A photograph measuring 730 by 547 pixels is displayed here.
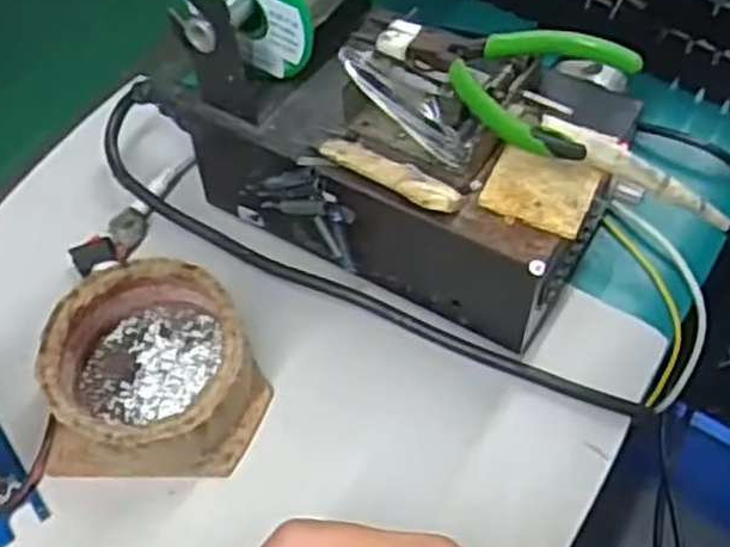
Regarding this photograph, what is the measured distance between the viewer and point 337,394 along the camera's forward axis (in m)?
0.383

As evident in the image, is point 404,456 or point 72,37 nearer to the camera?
point 404,456

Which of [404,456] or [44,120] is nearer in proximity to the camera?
[404,456]

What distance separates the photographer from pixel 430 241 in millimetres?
372

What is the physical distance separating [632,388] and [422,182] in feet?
0.464

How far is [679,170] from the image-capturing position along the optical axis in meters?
0.457

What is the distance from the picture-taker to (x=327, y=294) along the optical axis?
0.408 meters

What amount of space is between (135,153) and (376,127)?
15.4 cm

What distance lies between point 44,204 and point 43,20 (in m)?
0.144

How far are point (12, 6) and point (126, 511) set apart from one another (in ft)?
1.104

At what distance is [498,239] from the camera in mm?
335

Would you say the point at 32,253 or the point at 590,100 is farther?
the point at 32,253

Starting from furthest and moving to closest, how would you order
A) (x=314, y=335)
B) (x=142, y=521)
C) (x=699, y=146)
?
1. (x=699, y=146)
2. (x=314, y=335)
3. (x=142, y=521)

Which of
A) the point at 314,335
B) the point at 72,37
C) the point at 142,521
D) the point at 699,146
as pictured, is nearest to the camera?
the point at 142,521

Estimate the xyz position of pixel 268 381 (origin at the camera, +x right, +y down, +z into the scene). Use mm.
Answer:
(-44, 50, 388)

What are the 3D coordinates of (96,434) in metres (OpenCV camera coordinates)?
(-0.106, 0.063, 0.335)

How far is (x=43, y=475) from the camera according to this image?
36.8 cm

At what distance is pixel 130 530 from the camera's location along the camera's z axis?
354 mm

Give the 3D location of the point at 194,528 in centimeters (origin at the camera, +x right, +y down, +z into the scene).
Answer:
(-7.2, 10.8, 35.9)

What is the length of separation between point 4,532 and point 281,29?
242 mm

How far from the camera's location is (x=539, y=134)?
0.325m

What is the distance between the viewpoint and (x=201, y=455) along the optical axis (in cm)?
36.5

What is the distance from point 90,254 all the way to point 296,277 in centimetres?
10.1
